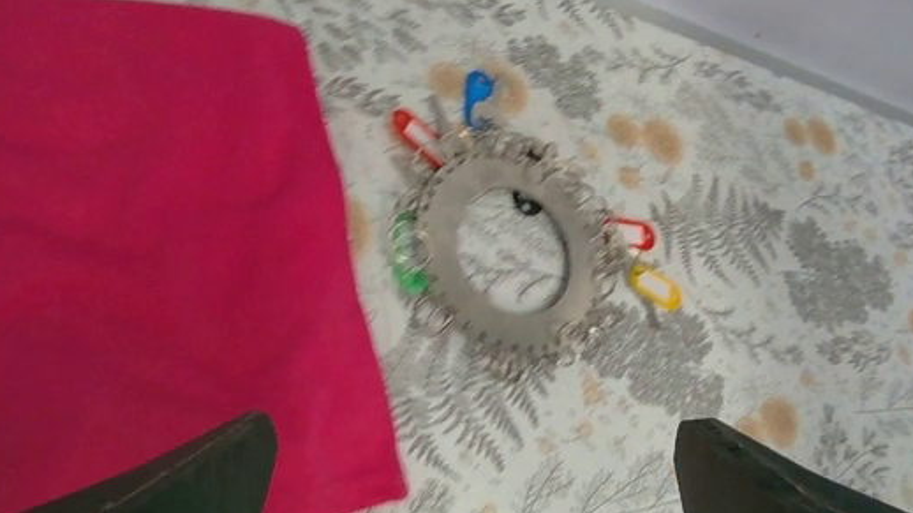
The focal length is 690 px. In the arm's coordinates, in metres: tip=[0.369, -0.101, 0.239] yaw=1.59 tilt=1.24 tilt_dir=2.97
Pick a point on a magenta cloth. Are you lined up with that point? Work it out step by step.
Magenta cloth: pixel (138, 282)
Where the gripper would land if lowered vertically: (261, 507)
Error right in the picture ≈ -0.070 m
Error up in the picture ≈ 0.098 m
Picture right, in the arm's axes = (cos(yaw), sin(yaw)) = (cos(1.59), sin(1.59)) = (-0.019, 1.000)
Picture up, in the arm's axes = (-sin(yaw), cos(yaw)) = (-1.000, -0.019)
Move = error right × picture right + error up × picture up = -0.070 × (-0.019, 1.000) + 0.098 × (-1.000, -0.019) = (-0.097, -0.072) m
Goal = tip + move = (0.369, -0.101) + (-0.097, -0.072) = (0.272, -0.173) m
Length of the move = √((-0.097)² + (-0.072)²) = 0.121 m
Lined up (within 0.02 m)? 0.121 ≥ 0.02, so no
